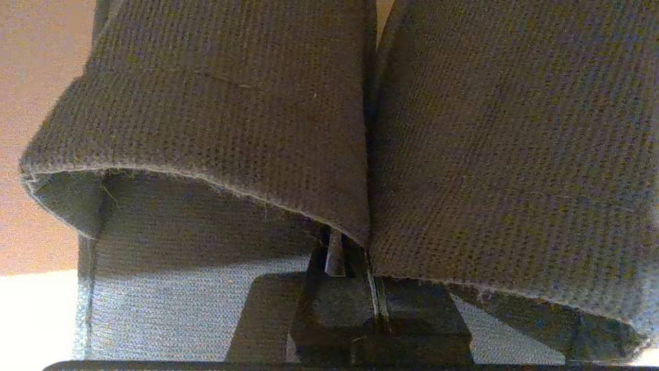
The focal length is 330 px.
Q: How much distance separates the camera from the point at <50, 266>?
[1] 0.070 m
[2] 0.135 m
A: [2] 0.135 m
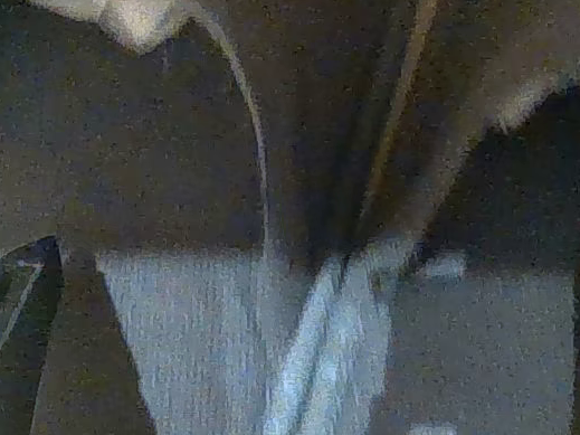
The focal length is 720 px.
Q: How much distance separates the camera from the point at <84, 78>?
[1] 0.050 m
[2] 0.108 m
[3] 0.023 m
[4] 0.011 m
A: [2] 0.108 m
